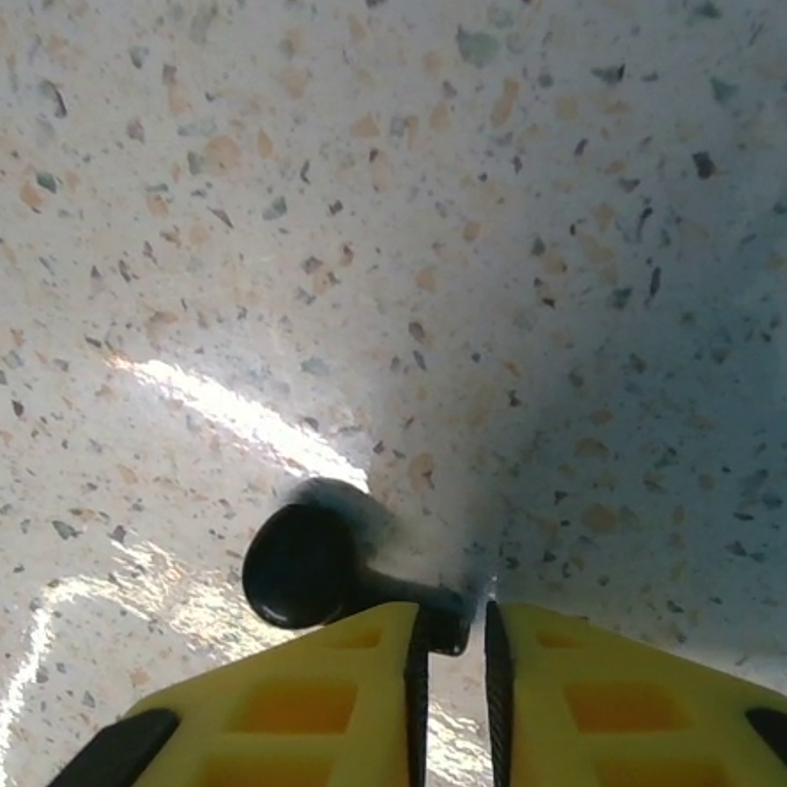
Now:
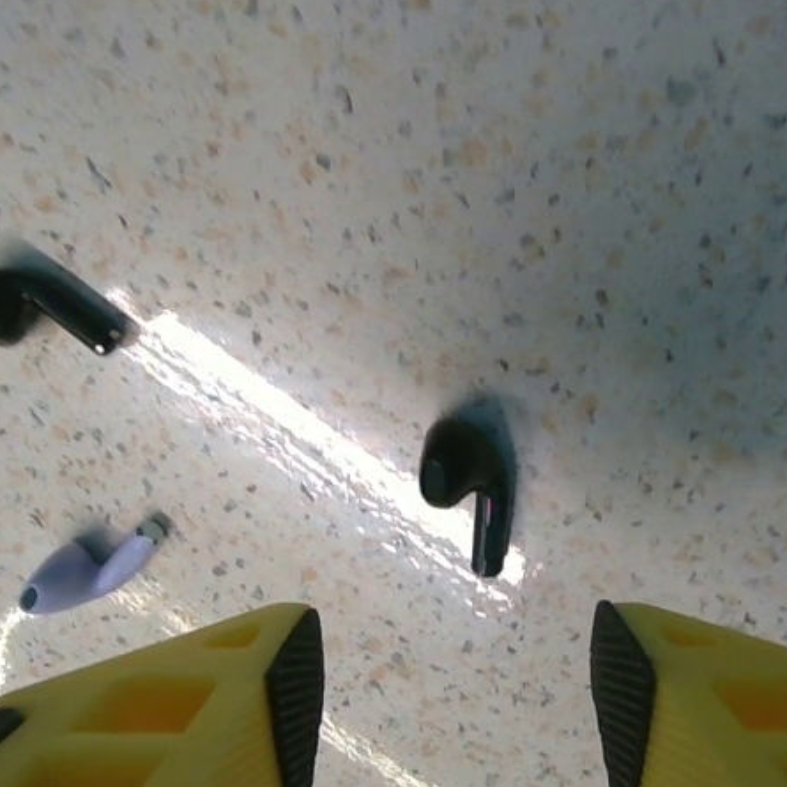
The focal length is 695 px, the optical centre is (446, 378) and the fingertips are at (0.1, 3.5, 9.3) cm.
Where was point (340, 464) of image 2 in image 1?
[147, 548]
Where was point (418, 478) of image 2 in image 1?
[240, 566]
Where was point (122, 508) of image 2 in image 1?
out of view
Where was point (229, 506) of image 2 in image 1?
[34, 605]
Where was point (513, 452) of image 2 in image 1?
[345, 527]
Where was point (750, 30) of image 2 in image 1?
out of view
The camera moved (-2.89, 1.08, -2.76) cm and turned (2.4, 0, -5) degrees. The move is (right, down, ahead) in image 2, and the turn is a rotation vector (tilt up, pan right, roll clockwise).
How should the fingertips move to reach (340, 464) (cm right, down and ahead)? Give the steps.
Same point in image 1: (147, 548)
Lens distortion: small
Corrected for the turn = (147, 548) rotated by (-2.4, 0, 5) degrees = (129, 552)
Shift in x = 129 − 340 = -211 px
Pixels from centre = 129 − 446 = -317 px
Depth = (focal length × move right − pixels from centre × move ahead) ÷ shift = (695 × (-2.89) − (-317) × (-2.76)) ÷ (-211) = (-2008.55 − 874.92) ÷ (-211) = -2883.47 ÷ (-211) = 13.7 cm
Right of the camera = (x − centre x) × depth ÷ focal length = (340 − 446) × 13.7 ÷ 695 = -2.1 cm
Down from the camera = (y − centre y) × depth ÷ focal length = (464 − 378) × 13.7 ÷ 695 = 1.7 cm
From the fingertips = (right, down, depth) − fingertips = (-2.1, 1.7, 13.7) − (0.1, 3.5, 9.3) = (-2.2, -1.8, 4.4) cm
Would closing now pinch that exact spot? no
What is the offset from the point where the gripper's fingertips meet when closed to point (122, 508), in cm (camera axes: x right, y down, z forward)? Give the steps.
Same point in image 1: out of view, so can't triangulate
Estimated depth ≈ 15.0 cm
Right of the camera = (x − centre x) × depth ÷ focal length = (122 − 446) × 15.0 ÷ 695 = -7.0 cm
Down from the camera = (y − centre y) × depth ÷ focal length = (508 − 378) × 15.0 ÷ 695 = 2.8 cm
From the fingertips = (right, down, depth) − fingertips = (-7.0, 2.8, 15.0) − (0.1, 3.5, 9.3) = (-7.1, -0.7, 5.7) cm
Would closing now pinch that exact spot? no
